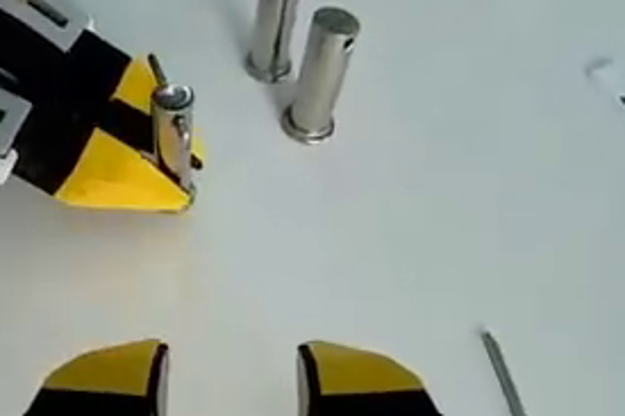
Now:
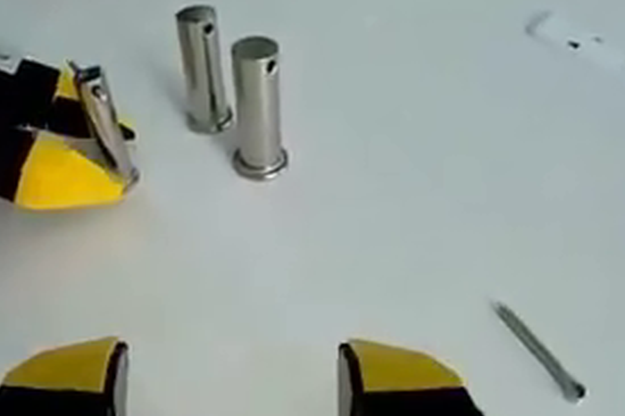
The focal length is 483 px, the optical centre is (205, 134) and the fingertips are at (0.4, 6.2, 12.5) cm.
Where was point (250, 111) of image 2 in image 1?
[314, 77]
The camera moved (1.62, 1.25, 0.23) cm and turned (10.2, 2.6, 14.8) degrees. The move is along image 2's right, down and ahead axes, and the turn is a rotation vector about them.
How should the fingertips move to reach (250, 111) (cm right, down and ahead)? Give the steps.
Same point in image 1: (314, 77)
Lens distortion: too large to triangulate
Estimated depth ≈ 20.6 cm
Right of the camera = (x - centre x) * depth / focal length = (250 - 205) * 20.6 / 483 = 1.9 cm
Down from the camera = (y - centre y) * depth / focal length = (111 - 134) * 20.6 / 483 = -1.0 cm
From the fingertips = (right, down, depth) - fingertips = (1.9, -1.0, 20.6) - (0.4, 6.2, 12.5) = (1.5, -7.2, 8.1) cm
Is that point where the fingertips would close? no
